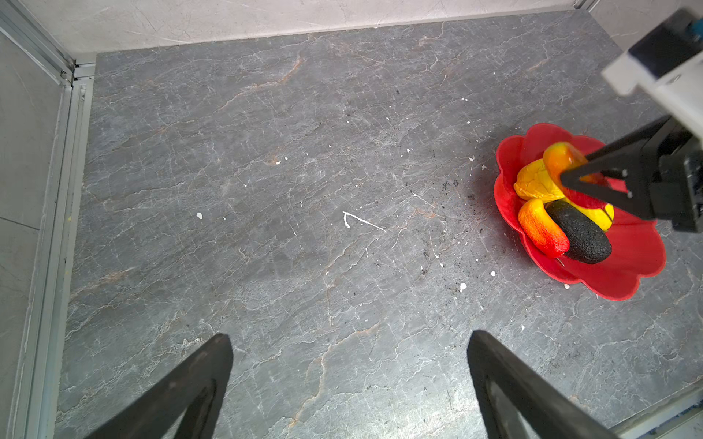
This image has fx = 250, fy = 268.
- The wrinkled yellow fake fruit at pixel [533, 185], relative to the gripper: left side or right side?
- My answer: right.
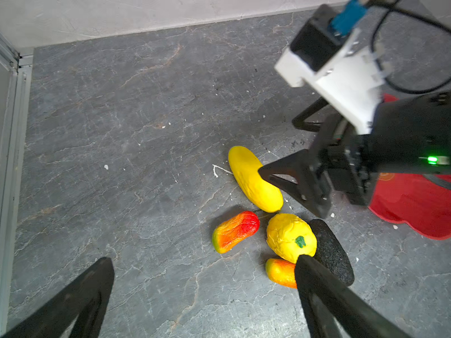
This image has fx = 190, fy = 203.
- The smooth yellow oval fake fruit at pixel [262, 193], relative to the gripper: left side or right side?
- My answer: right.
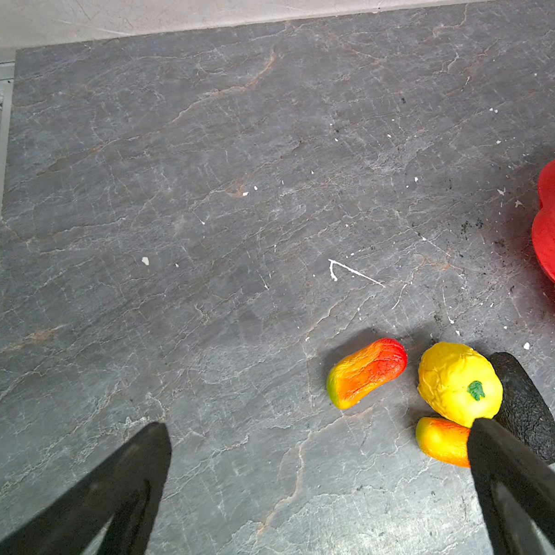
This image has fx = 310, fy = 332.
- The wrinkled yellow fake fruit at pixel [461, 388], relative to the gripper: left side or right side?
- My answer: right.
